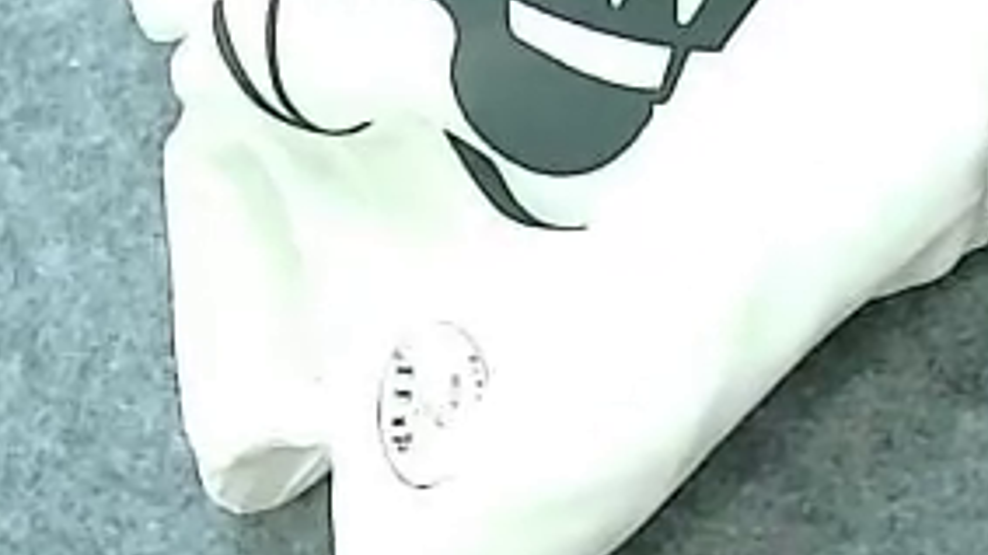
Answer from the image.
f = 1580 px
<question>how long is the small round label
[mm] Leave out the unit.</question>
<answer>24</answer>
